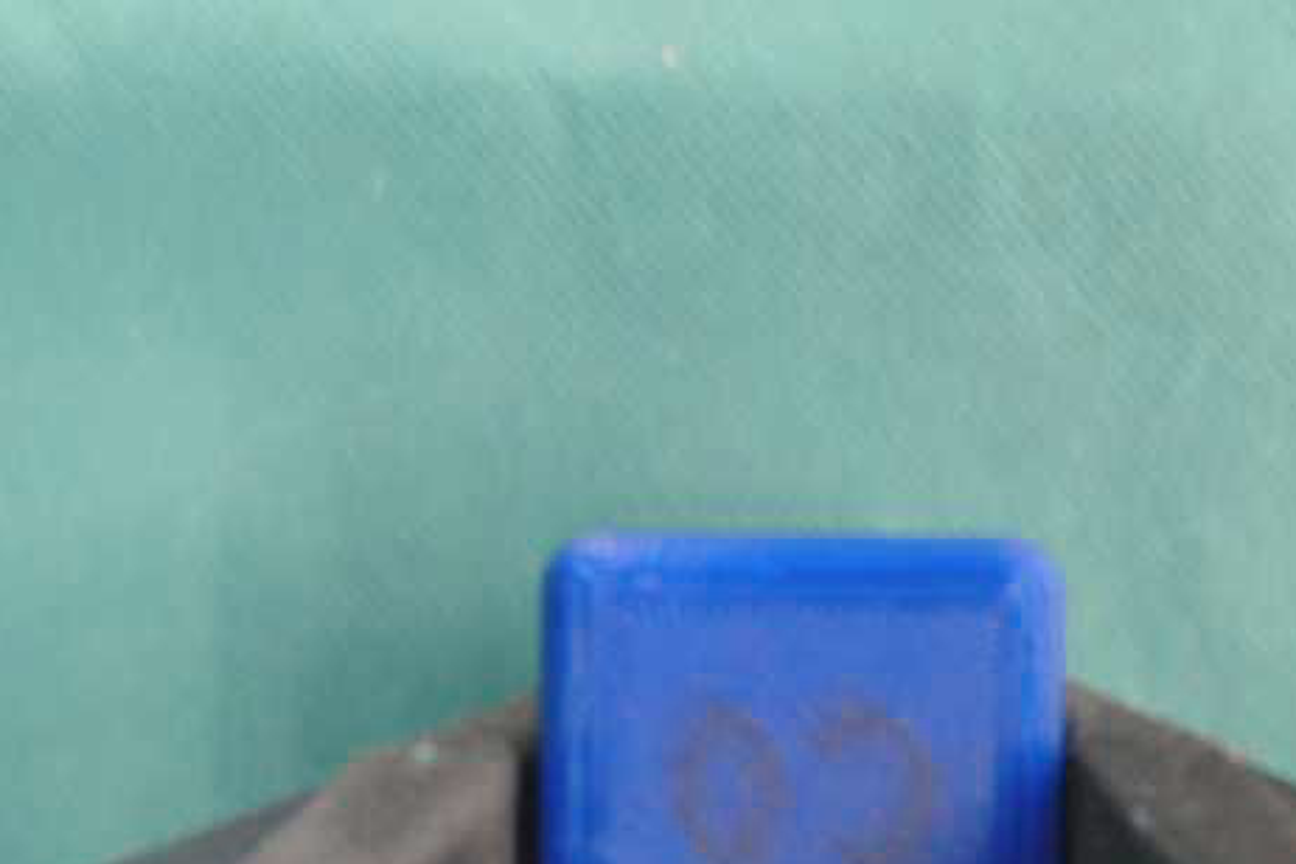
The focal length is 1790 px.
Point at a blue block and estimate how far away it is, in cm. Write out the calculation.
Pixel: (806, 730)
Edges: (545, 782), (1058, 782)
Size in the image = 1058 - 545 = 513 px
True size ≈ 3.9 cm
Depth = focal length × true size / size in the image = 1790 × 3.9 / 513 = 13.6 cm
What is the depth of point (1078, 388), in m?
0.173
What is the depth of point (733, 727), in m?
0.134
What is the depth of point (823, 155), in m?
0.172
